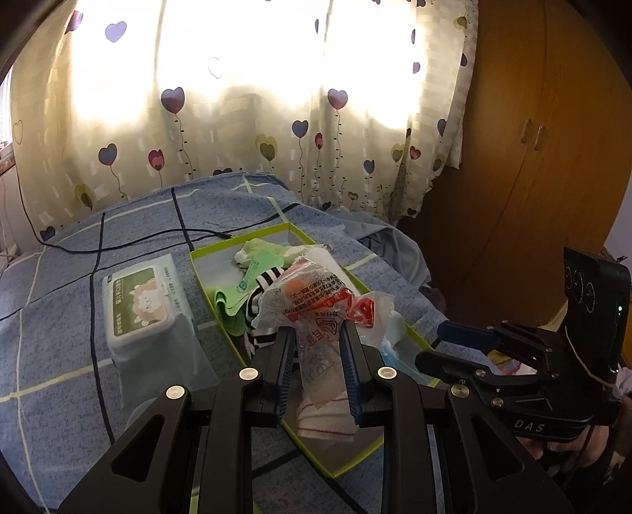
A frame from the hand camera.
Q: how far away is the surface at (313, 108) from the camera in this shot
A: roughly 52.9 centimetres
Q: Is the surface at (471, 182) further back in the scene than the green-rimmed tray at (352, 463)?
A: yes
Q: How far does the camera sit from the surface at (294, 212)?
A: roughly 41.0 centimetres
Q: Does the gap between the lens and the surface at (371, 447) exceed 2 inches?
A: yes
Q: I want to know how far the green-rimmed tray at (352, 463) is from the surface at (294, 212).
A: roughly 36.9 centimetres
